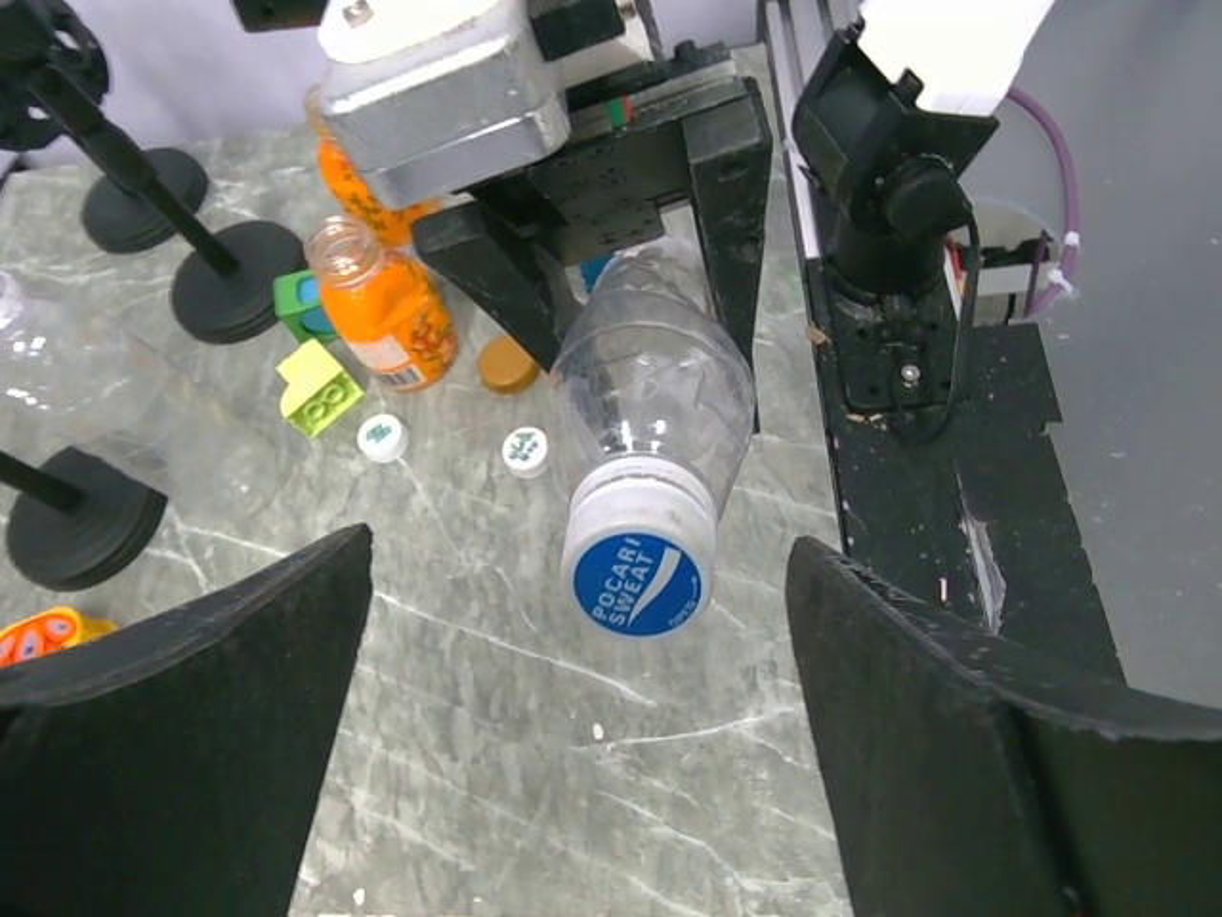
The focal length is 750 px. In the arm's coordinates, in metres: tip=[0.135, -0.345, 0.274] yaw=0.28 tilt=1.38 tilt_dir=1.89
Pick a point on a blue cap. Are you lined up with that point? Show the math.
Blue cap: at (634, 575)
Going straight down, the gripper lands at: (578, 552)
Offset right in the image ~ 0.013 m
Offset up in the image ~ -0.007 m
Image right, in the arm's axes = (cos(yaw), sin(yaw)) = (cos(0.28), sin(0.28)) = (0.961, 0.276)
Image up, in the arm's axes = (-sin(yaw), cos(yaw)) = (-0.276, 0.961)
Move = offset right * image right + offset up * image up = 0.013 * (0.961, 0.276) + (-0.007) * (-0.276, 0.961) = (0.014, -0.003) m
Goal = tip + move = (0.135, -0.345) + (0.014, -0.003) = (0.149, -0.348) m
Distance to move = sqrt(0.014**2 + (-0.003)**2) = 0.014 m
Lined up (within 0.02 m)? 0.014 < 0.02, so yes
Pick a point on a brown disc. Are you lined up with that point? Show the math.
Brown disc: at (506, 365)
Going straight down, the gripper lands at: (578, 552)
Offset right in the image ~ -0.111 m
Offset up in the image ~ 0.229 m
Image right, in the arm's axes = (cos(yaw), sin(yaw)) = (cos(0.28), sin(0.28)) = (0.961, 0.276)
Image up, in the arm's axes = (-sin(yaw), cos(yaw)) = (-0.276, 0.961)
Move = offset right * image right + offset up * image up = -0.111 * (0.961, 0.276) + 0.229 * (-0.276, 0.961) = (-0.170, 0.189) m
Goal = tip + move = (0.135, -0.345) + (-0.170, 0.189) = (-0.035, -0.156) m
Distance to move = sqrt((-0.170)**2 + 0.189**2) = 0.254 m
Lined up (within 0.02 m)? 0.254 >= 0.02, so no
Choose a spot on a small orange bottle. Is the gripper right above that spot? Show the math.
Small orange bottle: at (384, 316)
Going straight down, the gripper lands at: (578, 552)
Offset right in the image ~ -0.166 m
Offset up in the image ~ 0.228 m
Image right, in the arm's axes = (cos(yaw), sin(yaw)) = (cos(0.28), sin(0.28)) = (0.961, 0.276)
Image up, in the arm's axes = (-sin(yaw), cos(yaw)) = (-0.276, 0.961)
Move = offset right * image right + offset up * image up = -0.166 * (0.961, 0.276) + 0.228 * (-0.276, 0.961) = (-0.222, 0.173) m
Goal = tip + move = (0.135, -0.345) + (-0.222, 0.173) = (-0.087, -0.172) m
Distance to move = sqrt((-0.222)**2 + 0.173**2) = 0.281 m
Lined up (within 0.02 m)? 0.281 >= 0.02, so no
